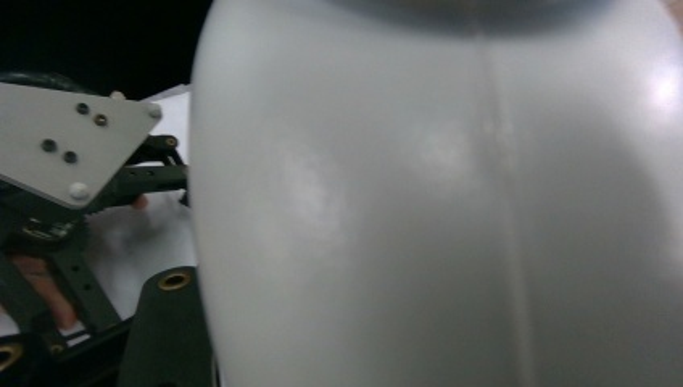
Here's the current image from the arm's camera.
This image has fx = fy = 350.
| Distance (pixel (166, 163), pixel (118, 270)) (inches) | 3.2 |
| sensor-to-pixel (161, 231) distance (inches) | 10.0 |
| camera-nearest of pixel (65, 336) and pixel (118, 270) | pixel (65, 336) |
| spatial distance pixel (65, 336) to pixel (87, 104) (inches) | 4.2 |
| pixel (144, 265) distance from pixel (161, 231) (inches) | 1.1 |
| deeper object, pixel (87, 104) vs pixel (166, 163) | pixel (166, 163) |
